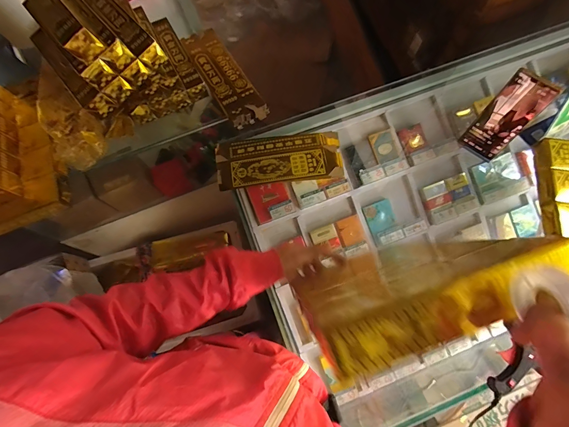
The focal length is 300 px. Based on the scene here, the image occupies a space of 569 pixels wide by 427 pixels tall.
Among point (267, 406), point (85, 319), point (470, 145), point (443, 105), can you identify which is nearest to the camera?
point (267, 406)

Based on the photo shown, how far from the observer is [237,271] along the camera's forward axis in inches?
16.73

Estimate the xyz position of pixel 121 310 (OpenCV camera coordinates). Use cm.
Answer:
(-19.1, 11.4, 34.9)

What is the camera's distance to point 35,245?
173.0 cm

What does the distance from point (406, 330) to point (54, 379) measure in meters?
0.229

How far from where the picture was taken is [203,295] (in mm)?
395

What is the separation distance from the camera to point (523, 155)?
0.688m

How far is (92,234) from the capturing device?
887mm

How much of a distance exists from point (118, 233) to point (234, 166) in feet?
1.831

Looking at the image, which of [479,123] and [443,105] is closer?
[479,123]

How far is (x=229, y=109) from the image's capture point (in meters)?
0.637

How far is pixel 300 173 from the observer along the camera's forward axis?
0.596m

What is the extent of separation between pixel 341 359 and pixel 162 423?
125 millimetres

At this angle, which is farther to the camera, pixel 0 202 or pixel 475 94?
pixel 475 94

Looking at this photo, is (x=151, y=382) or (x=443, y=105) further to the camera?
(x=443, y=105)

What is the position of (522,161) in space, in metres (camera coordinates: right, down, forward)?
(0.552, -0.122, 0.690)

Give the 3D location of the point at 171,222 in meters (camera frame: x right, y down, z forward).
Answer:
(-0.372, 0.029, 0.981)

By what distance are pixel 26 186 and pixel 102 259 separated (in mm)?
463

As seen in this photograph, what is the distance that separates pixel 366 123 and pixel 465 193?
0.274 meters

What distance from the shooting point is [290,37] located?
1.890 metres

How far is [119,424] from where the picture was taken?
187mm

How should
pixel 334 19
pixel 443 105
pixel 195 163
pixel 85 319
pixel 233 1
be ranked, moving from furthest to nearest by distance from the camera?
pixel 233 1, pixel 334 19, pixel 195 163, pixel 443 105, pixel 85 319

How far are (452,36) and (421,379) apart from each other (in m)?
1.100
